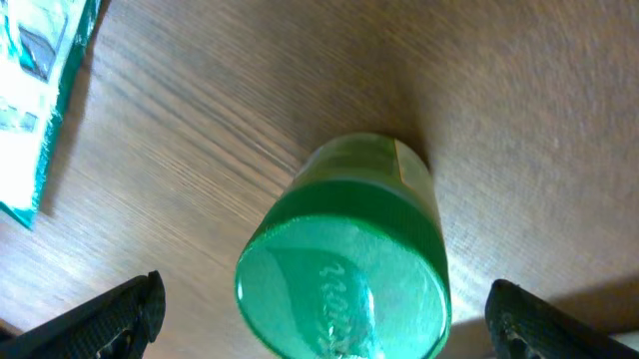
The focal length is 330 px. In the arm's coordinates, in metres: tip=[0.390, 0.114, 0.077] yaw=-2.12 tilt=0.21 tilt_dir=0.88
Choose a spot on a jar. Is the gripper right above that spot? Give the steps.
Jar: pixel (343, 274)
Where the gripper would land: (315, 297)
Error right in the image ≈ 0.008 m
Error up in the image ≈ 0.010 m
Image right, in the arm's axes = (cos(yaw), sin(yaw)) = (cos(-2.12), sin(-2.12)) = (-0.522, -0.853)
Image up, in the arm's axes = (-sin(yaw), cos(yaw)) = (0.853, -0.522)
Move = error right · image right + error up · image up = 0.008 · (-0.522, -0.853) + 0.010 · (0.853, -0.522) = (0.004, -0.012) m
Goal = tip + move = (0.390, 0.114) + (0.004, -0.012) = (0.394, 0.102) m
Distance to move = √(0.004² + (-0.012)²) = 0.013 m
Lined up (within 0.02 m)? 0.013 < 0.02, so yes
